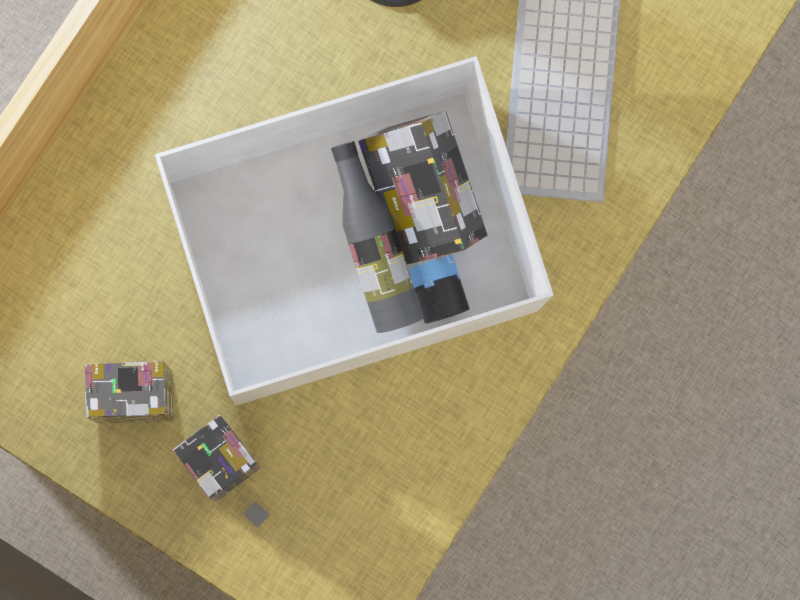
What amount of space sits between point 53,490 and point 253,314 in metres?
1.00

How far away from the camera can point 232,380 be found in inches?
121.37

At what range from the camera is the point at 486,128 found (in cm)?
299.9

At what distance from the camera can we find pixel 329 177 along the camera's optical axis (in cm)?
311.1

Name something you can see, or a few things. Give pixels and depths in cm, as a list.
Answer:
- box (424,187): 294.3 cm
- block (256,514): 305.5 cm

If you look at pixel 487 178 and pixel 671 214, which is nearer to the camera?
pixel 487 178

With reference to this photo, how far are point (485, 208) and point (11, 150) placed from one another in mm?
612

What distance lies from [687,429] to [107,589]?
98.4cm

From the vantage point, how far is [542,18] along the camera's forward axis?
10.255 ft

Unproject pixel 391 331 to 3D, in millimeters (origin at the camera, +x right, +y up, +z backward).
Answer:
(-11, -40, -3095)

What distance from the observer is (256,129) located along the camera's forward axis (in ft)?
9.55

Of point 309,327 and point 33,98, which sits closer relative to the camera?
point 33,98

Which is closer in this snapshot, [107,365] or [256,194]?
[107,365]

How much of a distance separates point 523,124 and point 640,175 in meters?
0.17

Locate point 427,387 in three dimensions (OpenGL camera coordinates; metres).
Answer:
(0.035, -0.111, -3.093)

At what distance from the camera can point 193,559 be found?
120.59 inches

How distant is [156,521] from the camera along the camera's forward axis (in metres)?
3.07

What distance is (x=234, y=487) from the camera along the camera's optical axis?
305.3 centimetres
